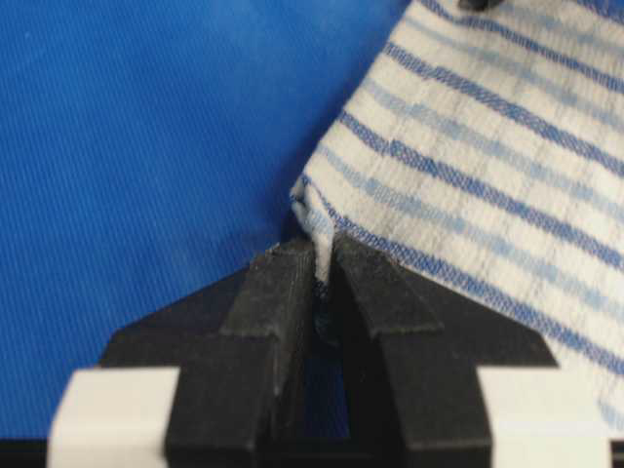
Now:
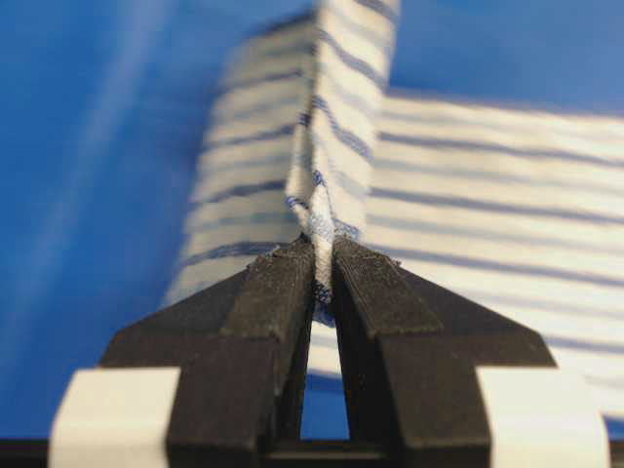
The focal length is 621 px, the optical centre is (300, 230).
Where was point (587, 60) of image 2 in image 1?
out of view
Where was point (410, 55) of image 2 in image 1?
out of view
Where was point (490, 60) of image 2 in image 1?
out of view
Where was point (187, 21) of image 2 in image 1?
out of view
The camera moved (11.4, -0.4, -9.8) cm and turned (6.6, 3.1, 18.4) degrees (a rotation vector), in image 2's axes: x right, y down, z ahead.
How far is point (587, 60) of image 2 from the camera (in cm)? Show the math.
In image 1: out of view, so can't triangulate
Estimated depth: about 28.9 cm
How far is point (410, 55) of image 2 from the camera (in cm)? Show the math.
In image 1: out of view, so can't triangulate
Estimated depth: about 29.5 cm
